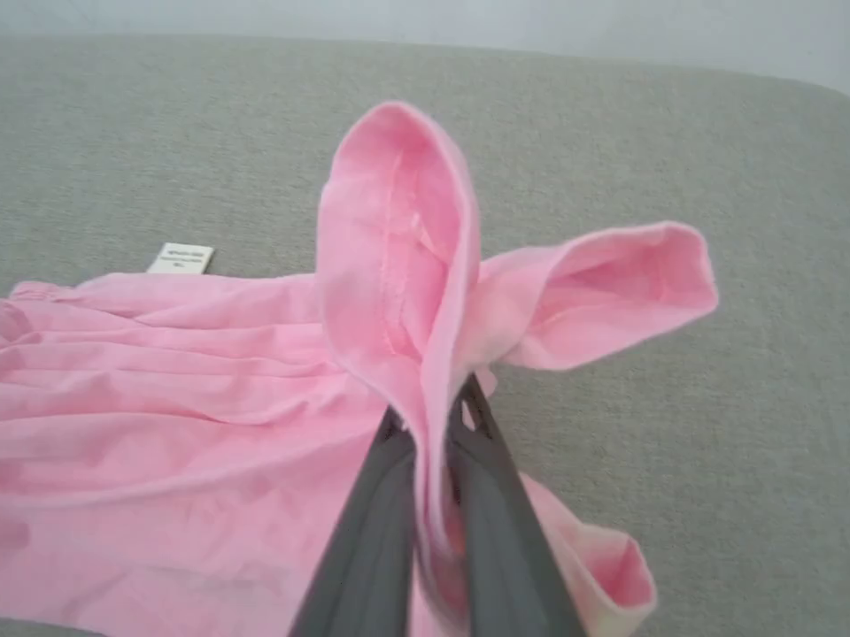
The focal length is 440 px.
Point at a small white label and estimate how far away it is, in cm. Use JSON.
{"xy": [183, 259], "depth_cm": 22.8}
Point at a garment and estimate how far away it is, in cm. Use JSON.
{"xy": [128, 414], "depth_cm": 17.3}
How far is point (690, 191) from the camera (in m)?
0.272
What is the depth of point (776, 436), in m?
0.202
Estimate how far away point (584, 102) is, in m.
0.311
